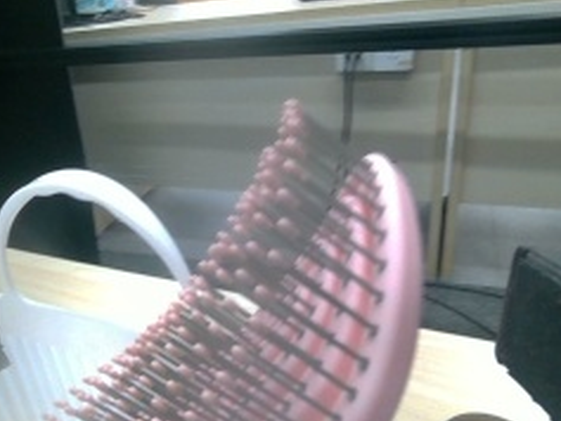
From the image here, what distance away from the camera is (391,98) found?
126.8 cm

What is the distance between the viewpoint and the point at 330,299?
0.077m

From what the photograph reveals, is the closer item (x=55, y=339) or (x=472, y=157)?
(x=55, y=339)

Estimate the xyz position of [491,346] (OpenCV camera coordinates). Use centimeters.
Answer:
(12.6, 8.3, 33.4)

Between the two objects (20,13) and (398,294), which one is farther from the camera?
(20,13)

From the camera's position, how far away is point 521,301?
91mm

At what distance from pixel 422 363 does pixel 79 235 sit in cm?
120.6

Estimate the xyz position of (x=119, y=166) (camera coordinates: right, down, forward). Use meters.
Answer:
(-0.528, -0.144, 1.628)

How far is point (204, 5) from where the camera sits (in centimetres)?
161.5

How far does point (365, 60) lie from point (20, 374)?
1145 millimetres

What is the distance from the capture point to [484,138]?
1252mm

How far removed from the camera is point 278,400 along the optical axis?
0.078m

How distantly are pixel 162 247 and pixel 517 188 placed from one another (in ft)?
4.154

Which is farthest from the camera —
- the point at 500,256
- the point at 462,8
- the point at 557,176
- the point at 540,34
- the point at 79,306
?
the point at 500,256

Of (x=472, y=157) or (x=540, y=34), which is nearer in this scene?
(x=540, y=34)

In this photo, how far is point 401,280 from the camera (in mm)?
80

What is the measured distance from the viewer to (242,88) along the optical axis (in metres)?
1.362

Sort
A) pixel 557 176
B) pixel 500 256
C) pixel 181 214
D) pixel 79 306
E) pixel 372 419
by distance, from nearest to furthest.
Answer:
pixel 372 419
pixel 79 306
pixel 557 176
pixel 500 256
pixel 181 214

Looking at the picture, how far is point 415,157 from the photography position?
1321mm

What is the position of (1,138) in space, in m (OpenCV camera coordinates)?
(-0.732, -0.192, 1.258)

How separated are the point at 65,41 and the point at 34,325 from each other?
111.1 centimetres

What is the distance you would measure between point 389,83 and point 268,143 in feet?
1.116

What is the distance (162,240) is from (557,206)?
1.293m
